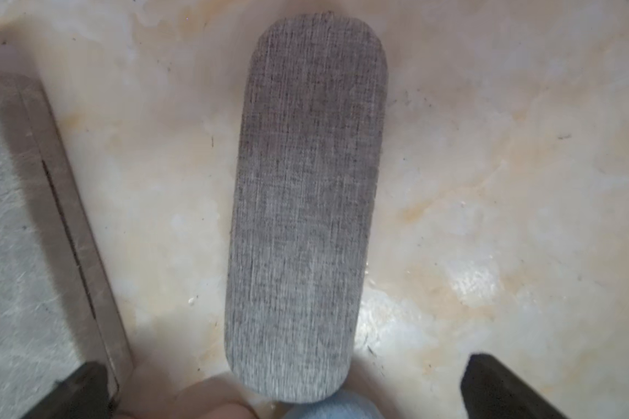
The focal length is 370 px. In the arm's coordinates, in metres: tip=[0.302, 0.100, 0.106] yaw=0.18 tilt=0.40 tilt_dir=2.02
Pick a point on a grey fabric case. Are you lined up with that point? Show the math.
Grey fabric case: at (304, 209)
Spot straight below the gripper: (303, 294)
Error right in the picture ~ 0.000 m
Error up in the picture ~ 0.035 m
Picture right, in the arm's axes = (cos(yaw), sin(yaw)) = (cos(0.18), sin(0.18)) = (0.984, 0.179)
Picture up, in the arm's axes = (-sin(yaw), cos(yaw)) = (-0.179, 0.984)
Move = error right * picture right + error up * picture up = 0.000 * (0.984, 0.179) + 0.035 * (-0.179, 0.984) = (-0.006, 0.034) m
Target = tip + move = (0.302, 0.100) + (-0.006, 0.034) = (0.296, 0.134) m
Length of the move = sqrt((-0.006)**2 + 0.034**2) = 0.035 m
Lined up (within 0.02 m)? 0.035 >= 0.02, so no
